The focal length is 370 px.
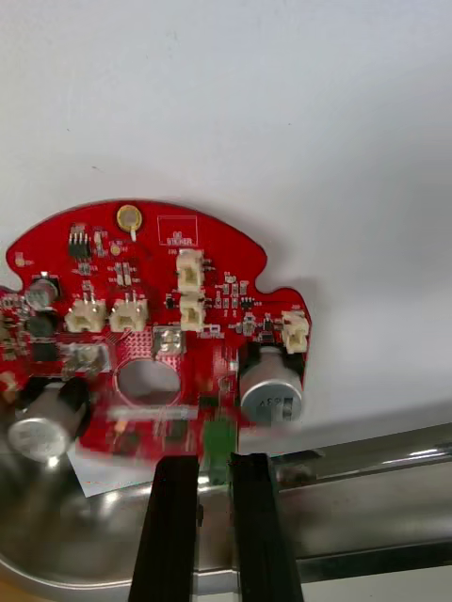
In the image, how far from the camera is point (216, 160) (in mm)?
96

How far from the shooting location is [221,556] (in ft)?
0.384

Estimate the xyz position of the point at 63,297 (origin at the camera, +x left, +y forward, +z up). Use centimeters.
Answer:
(4.0, 9.7, -0.2)

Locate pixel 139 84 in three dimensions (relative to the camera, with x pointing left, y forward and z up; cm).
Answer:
(1.9, 9.0, 5.1)

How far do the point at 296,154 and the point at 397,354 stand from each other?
70 mm

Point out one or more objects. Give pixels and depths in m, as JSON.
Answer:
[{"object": "round red circuit board", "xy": [152, 309], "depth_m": 0.099}]

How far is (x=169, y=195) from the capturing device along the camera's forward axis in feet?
0.326

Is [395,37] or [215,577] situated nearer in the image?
[395,37]

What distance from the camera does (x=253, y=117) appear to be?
92 millimetres

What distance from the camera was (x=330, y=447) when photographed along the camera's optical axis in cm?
13.0

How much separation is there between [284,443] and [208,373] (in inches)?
1.76

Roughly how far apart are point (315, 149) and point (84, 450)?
0.371ft

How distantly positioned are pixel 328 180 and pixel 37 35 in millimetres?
79

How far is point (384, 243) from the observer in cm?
10.3

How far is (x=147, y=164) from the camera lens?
9.7 cm

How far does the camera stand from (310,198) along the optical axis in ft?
0.326

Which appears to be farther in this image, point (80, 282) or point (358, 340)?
point (358, 340)
